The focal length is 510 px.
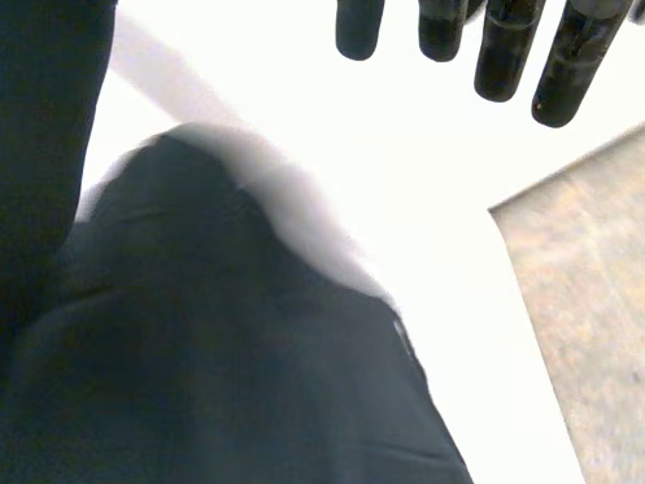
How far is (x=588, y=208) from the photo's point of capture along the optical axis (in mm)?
763

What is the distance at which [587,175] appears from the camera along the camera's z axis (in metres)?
0.80

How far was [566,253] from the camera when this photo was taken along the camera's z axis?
0.75m

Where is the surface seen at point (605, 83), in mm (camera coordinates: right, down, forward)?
(419, -235, 737)

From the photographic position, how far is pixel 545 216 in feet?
2.67

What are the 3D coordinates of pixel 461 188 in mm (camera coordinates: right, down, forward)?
(223, -85, 815)

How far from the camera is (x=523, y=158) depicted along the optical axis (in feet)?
2.66

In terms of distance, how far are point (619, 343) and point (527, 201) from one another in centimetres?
29.7

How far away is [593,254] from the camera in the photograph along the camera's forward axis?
718 mm

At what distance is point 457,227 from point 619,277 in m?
0.23

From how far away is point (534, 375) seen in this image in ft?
2.07

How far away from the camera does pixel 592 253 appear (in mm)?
721

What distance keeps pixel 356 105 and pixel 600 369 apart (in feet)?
1.57

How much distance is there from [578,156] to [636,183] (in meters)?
0.11

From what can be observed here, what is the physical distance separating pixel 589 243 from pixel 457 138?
0.816 feet

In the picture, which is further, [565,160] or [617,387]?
[565,160]

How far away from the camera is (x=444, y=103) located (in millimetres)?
737

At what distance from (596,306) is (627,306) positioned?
0.129 feet

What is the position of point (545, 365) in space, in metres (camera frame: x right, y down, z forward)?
(0.304, 0.168, 0.685)
